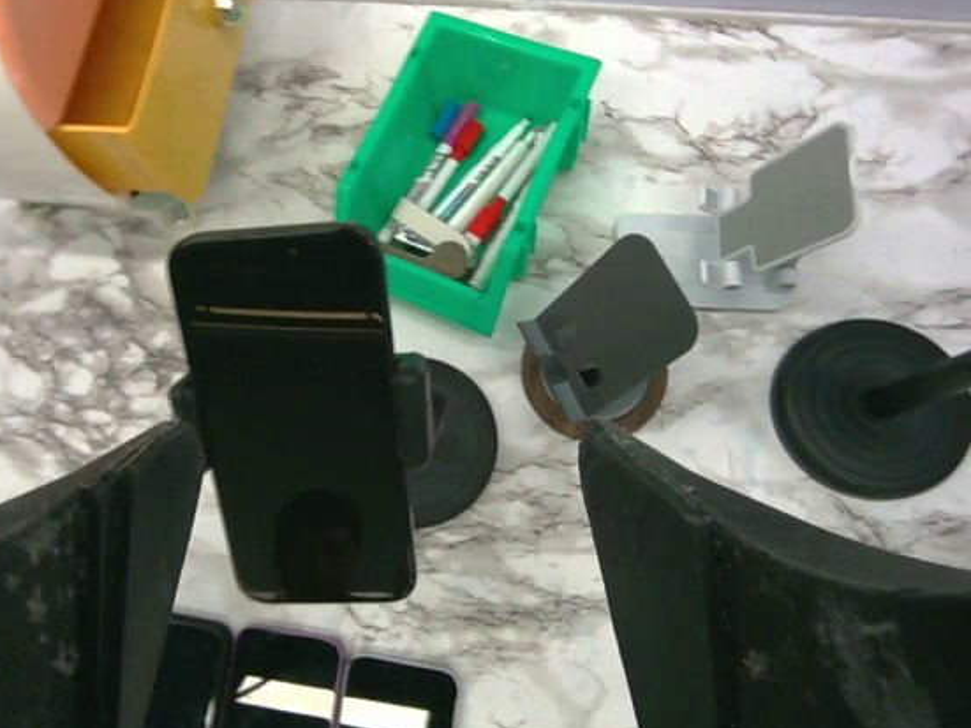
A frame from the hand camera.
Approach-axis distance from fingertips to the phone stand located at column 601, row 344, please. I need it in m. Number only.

0.16

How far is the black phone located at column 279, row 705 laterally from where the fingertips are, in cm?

8 left

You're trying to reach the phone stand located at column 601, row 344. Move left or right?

right

